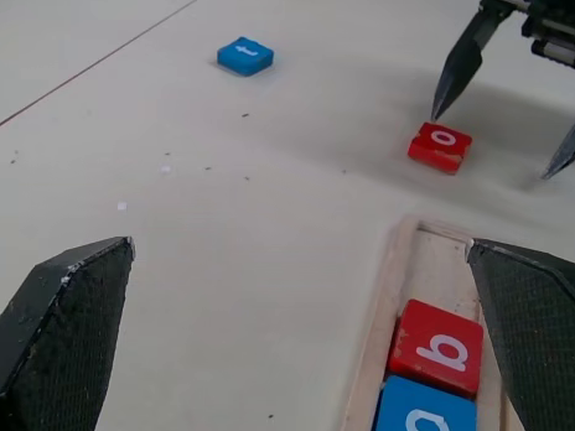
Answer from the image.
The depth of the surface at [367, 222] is 24.7 centimetres.
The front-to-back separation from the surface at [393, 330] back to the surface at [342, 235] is 4.2 centimetres.
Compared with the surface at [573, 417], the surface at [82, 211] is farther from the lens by 15.3 centimetres.
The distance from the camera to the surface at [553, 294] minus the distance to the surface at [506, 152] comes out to -23.4 centimetres.
